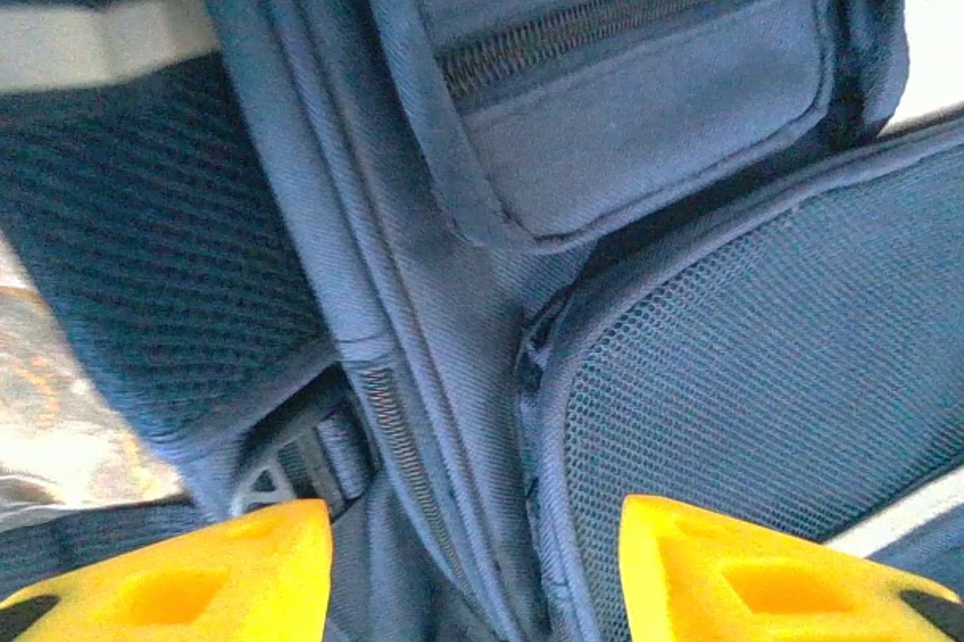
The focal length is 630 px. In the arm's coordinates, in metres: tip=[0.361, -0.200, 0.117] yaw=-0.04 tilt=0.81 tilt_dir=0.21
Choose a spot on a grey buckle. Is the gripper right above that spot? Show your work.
Grey buckle: at (305, 466)
Going straight down, the gripper lands at: (281, 413)
Offset right in the picture ≈ 0.005 m
Offset up in the picture ≈ -0.015 m
Picture right, in the arm's axes = (cos(yaw), sin(yaw)) = (cos(-0.04), sin(-0.04)) = (0.999, -0.040)
Picture up, in the arm's axes = (-sin(yaw), cos(yaw)) = (0.040, 0.999)
Move = offset right × picture right + offset up × picture up = 0.005 × (0.999, -0.040) + (-0.015) × (0.040, 0.999) = (0.004, -0.015) m
Goal = tip + move = (0.361, -0.200) + (0.004, -0.015) = (0.365, -0.215) m
Distance to move = √(0.004² + (-0.015)²) = 0.016 m
Lined up (within 0.02 m)? 0.016 < 0.02, so yes
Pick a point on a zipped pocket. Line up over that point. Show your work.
Zipped pocket: at (629, 59)
Going straight down, the gripper lands at: (281, 413)
Offset right in the picture ≈ 0.062 m
Offset up in the picture ≈ 0.072 m
Picture right, in the arm's axes = (cos(yaw), sin(yaw)) = (cos(-0.04), sin(-0.04)) = (0.999, -0.040)
Picture up, in the arm's axes = (-sin(yaw), cos(yaw)) = (0.040, 0.999)
Move = offset right × picture right + offset up × picture up = 0.062 × (0.999, -0.040) + 0.072 × (0.040, 0.999) = (0.065, 0.069) m
Goal = tip + move = (0.361, -0.200) + (0.065, 0.069) = (0.426, -0.131) m
Distance to move = √(0.065² + 0.069²) = 0.095 m
Already lined up (within 0.02 m)? 0.095 ≥ 0.02, so no
